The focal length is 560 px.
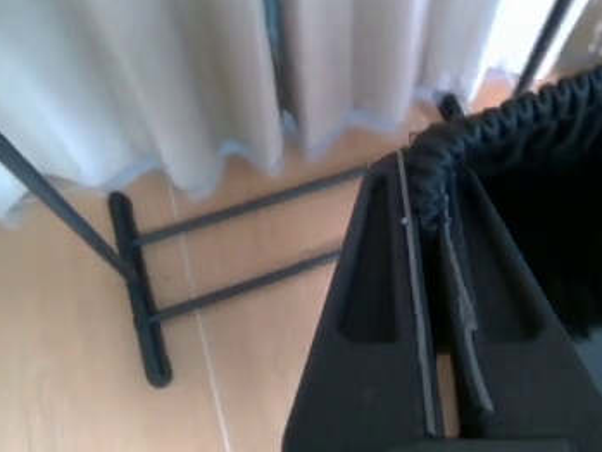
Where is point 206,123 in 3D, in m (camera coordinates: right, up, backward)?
(-0.183, 0.203, -1.131)

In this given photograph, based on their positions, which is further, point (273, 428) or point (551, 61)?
point (551, 61)

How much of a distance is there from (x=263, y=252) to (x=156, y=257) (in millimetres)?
216

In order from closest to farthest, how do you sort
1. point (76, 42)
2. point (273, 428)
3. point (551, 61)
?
1. point (76, 42)
2. point (273, 428)
3. point (551, 61)

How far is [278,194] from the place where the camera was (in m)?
1.223

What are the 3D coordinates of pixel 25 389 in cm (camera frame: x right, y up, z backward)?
(-50.2, -29.9, -112.2)

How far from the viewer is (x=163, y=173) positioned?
4.151ft

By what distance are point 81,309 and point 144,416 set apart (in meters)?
0.251

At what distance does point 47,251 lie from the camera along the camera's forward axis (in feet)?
4.042

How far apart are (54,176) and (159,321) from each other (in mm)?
361

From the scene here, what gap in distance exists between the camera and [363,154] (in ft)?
4.131

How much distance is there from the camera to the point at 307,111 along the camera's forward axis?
3.578 ft

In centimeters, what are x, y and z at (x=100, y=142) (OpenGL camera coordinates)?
(-36.7, 15.7, -109.3)

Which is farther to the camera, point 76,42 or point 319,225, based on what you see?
point 319,225

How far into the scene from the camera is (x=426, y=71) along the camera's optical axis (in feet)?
3.999

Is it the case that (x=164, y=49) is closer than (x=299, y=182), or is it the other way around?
(x=164, y=49)

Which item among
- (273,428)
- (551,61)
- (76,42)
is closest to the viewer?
(76,42)

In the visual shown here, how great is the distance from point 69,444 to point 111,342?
0.605 feet

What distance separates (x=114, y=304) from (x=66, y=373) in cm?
14.7

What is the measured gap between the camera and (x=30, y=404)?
3.639 ft

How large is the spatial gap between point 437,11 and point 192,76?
1.564ft

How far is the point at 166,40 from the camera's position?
89.8 cm

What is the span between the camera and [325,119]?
1.174 metres
